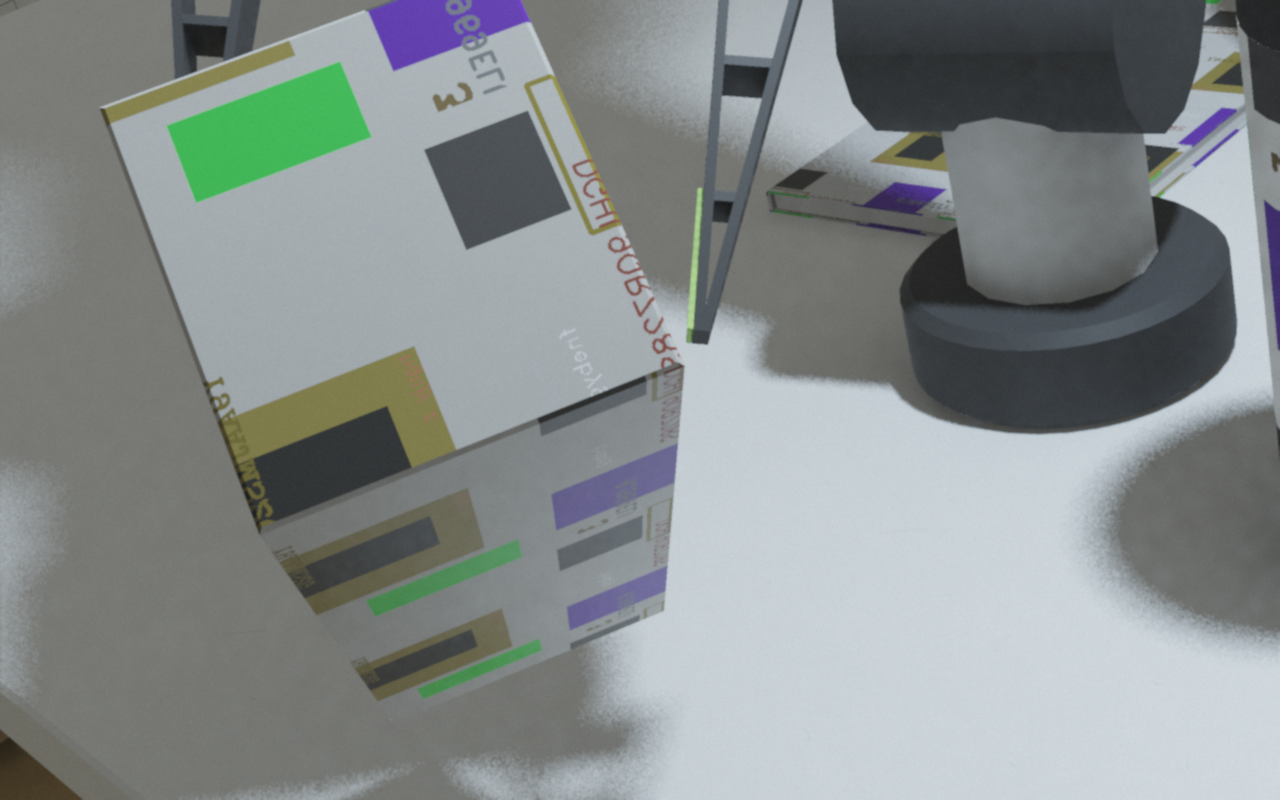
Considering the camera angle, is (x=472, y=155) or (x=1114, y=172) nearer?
(x=472, y=155)

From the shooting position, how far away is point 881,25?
0.627m

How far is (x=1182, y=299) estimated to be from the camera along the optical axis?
2.119 feet

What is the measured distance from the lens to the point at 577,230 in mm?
322

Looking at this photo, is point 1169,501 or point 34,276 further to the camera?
point 34,276

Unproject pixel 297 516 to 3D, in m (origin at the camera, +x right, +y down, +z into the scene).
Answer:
(-0.051, 0.017, 0.309)

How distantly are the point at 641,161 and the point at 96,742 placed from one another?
40.9 cm

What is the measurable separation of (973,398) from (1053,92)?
107 millimetres

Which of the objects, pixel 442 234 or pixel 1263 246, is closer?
pixel 442 234

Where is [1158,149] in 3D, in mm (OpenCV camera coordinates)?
(200, -97, 801)

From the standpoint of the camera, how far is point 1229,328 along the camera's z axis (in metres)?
0.668

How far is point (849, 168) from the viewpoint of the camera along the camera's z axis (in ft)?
2.798

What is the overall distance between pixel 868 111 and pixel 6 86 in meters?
0.795

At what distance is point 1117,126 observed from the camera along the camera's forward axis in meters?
0.616

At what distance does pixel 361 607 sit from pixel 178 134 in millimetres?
94

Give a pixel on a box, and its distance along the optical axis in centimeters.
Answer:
(418,338), 31.7 centimeters

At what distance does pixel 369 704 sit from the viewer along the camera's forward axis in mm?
615

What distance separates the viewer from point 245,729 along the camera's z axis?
0.618 m
